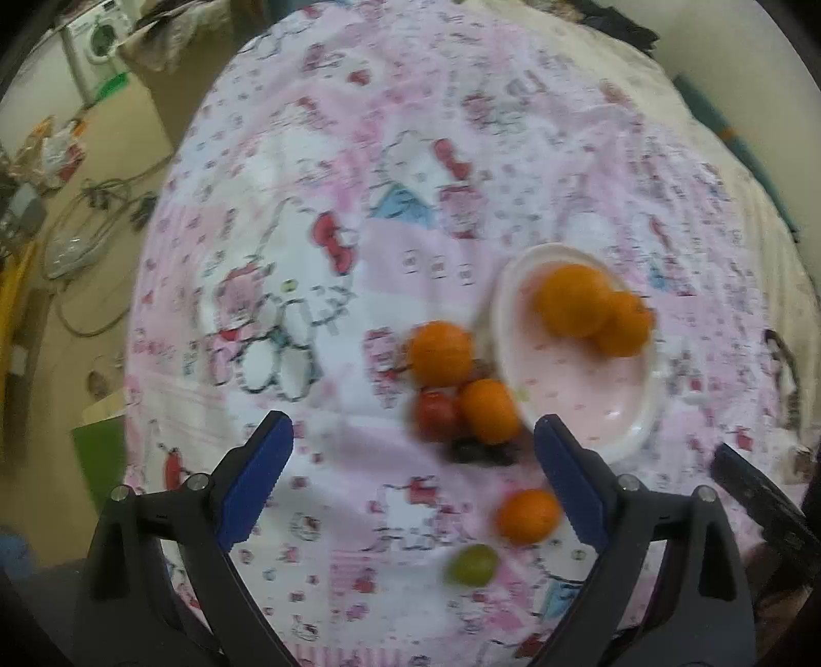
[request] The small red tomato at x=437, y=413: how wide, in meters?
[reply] 0.029 m
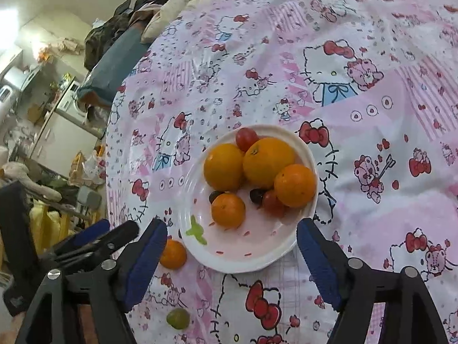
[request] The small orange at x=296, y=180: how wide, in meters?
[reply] 0.042 m
